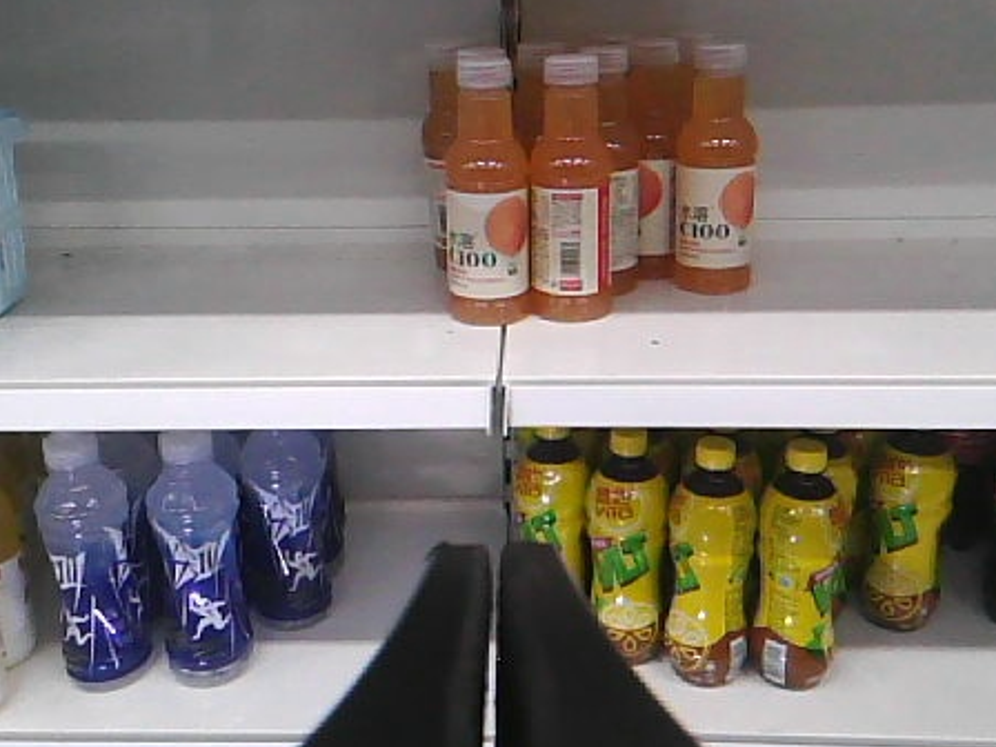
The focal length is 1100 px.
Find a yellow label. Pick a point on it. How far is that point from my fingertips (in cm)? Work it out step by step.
Where the fingertips would meet: pixel (489, 626), depth ≈ 12.0 cm
Yellow label: pixel (799, 539), depth ≈ 84.0 cm
Ahead = object depth − fingertip depth = 84.0 − 12.0 = 72.0 cm
Right of the fingertips ≈ 23.7 cm
Down from the fingertips ≈ 11.2 cm
Distance = √(ahead² + right² + down²) = √(72.0² + 23.7² + 11.2²) = 76.6 cm
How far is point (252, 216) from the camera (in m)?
1.064
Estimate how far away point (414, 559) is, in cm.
108.4
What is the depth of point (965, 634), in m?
0.948
